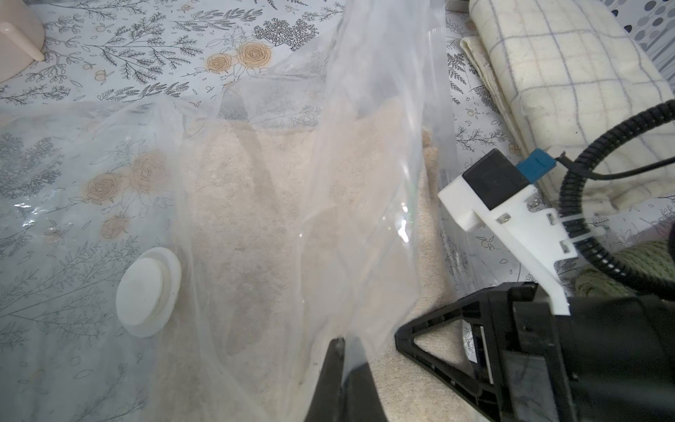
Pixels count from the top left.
1. how wide would u say the round white valve is
Best guess: 0.044m.
2. depth from camera for the round white valve
Somewhere near 0.180m.
